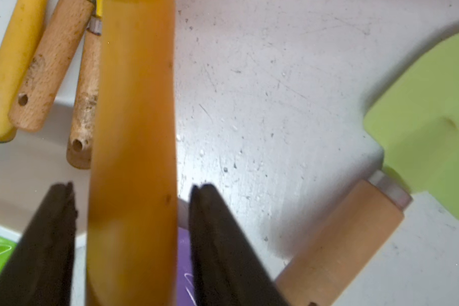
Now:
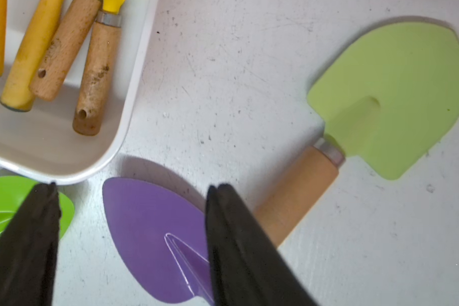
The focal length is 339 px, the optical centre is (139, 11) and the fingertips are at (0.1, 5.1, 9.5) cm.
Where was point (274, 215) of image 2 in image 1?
[324, 274]
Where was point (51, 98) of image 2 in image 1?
[36, 129]
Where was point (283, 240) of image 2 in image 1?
[334, 302]
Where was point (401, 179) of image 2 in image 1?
out of view
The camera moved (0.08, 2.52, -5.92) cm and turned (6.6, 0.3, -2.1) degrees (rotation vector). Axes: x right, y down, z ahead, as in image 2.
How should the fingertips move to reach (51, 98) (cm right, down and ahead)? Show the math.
In image 1: (36, 129)
Lens distortion: small
With the camera's turn undone = (36, 129) rotated by (-6.6, -0.3, 2.1) degrees = (24, 171)
Disparity in y = 171 − 98 = 73 px
Pixels from centre = 171 − 11 = 160 px
Depth = (focal length × move down − pixels from centre × move ahead) / disparity = (339 × 2.52 − 160 × (-5.92)) / 73 = (854.28 − (-947.2)) / 73 = 1801.48 / 73 = 24.7 cm
Right of the camera ≈ -6.4 cm
Down from the camera ≈ 5.9 cm
Offset = (right, down, depth) − fingertips = (-6.4, 5.9, 24.7) − (0.1, 5.1, 9.5) = (-6.5, 0.8, 15.2) cm
If I closed now, would that point be between the fingertips? no
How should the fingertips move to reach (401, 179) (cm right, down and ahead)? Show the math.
In image 1: out of view, so can't triangulate
Depth ≈ 23.0 cm
Right of the camera ≈ 17.9 cm
Down from the camera ≈ 10.6 cm
Offset = (right, down, depth) − fingertips = (17.9, 10.6, 23.0) − (0.1, 5.1, 9.5) = (17.8, 5.5, 13.5) cm
If I closed now, would that point be between the fingertips? no
